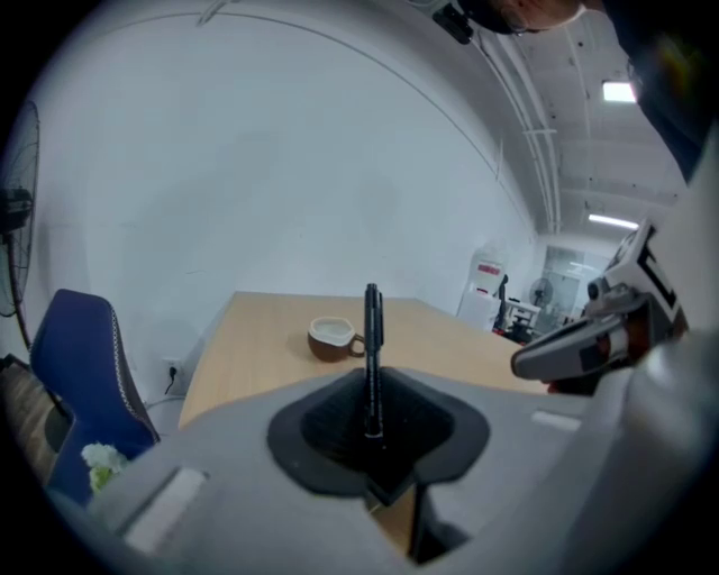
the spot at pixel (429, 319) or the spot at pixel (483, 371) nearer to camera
the spot at pixel (483, 371)
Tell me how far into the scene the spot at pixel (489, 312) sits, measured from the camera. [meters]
about 1.255 metres
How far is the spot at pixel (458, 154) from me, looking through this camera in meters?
about 1.031 metres
